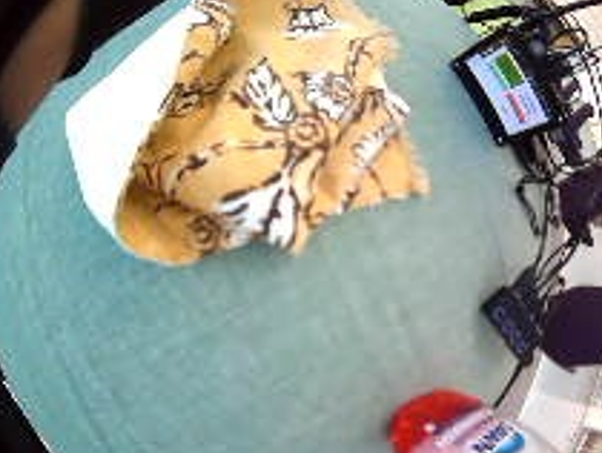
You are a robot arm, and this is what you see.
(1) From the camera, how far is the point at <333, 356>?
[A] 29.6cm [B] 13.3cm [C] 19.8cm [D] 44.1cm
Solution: B
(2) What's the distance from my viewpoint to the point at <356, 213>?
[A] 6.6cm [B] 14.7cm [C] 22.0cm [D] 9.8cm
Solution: B
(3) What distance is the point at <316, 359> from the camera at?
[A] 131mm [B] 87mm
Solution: A
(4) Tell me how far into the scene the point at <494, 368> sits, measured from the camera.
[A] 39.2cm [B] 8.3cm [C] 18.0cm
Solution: C
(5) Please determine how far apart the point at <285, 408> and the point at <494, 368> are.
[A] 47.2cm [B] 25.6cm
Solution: B
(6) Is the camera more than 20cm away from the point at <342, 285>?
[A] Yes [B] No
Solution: B
